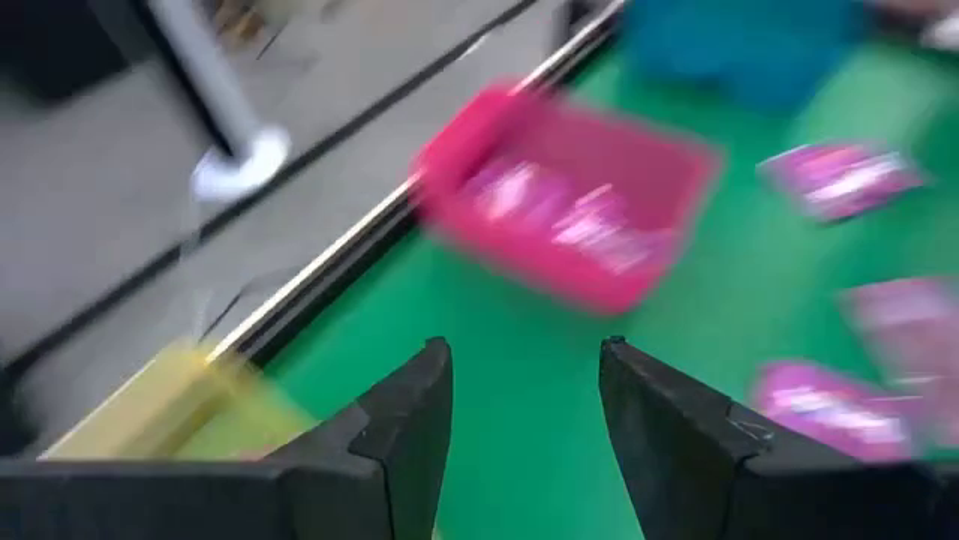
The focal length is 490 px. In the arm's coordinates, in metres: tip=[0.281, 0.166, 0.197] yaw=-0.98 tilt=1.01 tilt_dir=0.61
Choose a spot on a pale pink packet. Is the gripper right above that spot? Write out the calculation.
Pale pink packet: pixel (841, 179)
Where the gripper would land: (517, 531)
Gap right in the image ≈ 0.272 m
Gap up in the image ≈ 0.247 m
Image right, in the arm's axes = (cos(yaw), sin(yaw)) = (cos(-0.98), sin(-0.98)) = (0.557, -0.830)
Image up, in the arm's axes = (-sin(yaw), cos(yaw)) = (0.830, 0.557)
Move = gap right · image right + gap up · image up = 0.272 · (0.557, -0.830) + 0.247 · (0.830, 0.557) = (0.357, -0.088) m
Target = tip + move = (0.281, 0.166) + (0.357, -0.088) = (0.638, 0.078) m
Length of the move = √(0.357² + (-0.088)²) = 0.368 m
Lined up (within 0.02 m)? 0.368 ≥ 0.02, so no
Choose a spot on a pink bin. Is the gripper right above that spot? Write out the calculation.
Pink bin: pixel (514, 126)
Where the gripper would land: (517, 531)
Gap right in the image ≈ 0.009 m
Gap up in the image ≈ 0.294 m
Image right, in the arm's axes = (cos(yaw), sin(yaw)) = (cos(-0.98), sin(-0.98)) = (0.557, -0.830)
Image up, in the arm's axes = (-sin(yaw), cos(yaw)) = (0.830, 0.557)
Move = gap right · image right + gap up · image up = 0.009 · (0.557, -0.830) + 0.294 · (0.830, 0.557) = (0.249, 0.156) m
Target = tip + move = (0.281, 0.166) + (0.249, 0.156) = (0.530, 0.322) m
Length of the move = √(0.249² + 0.156²) = 0.294 m
Lined up (within 0.02 m)? 0.294 ≥ 0.02, so no
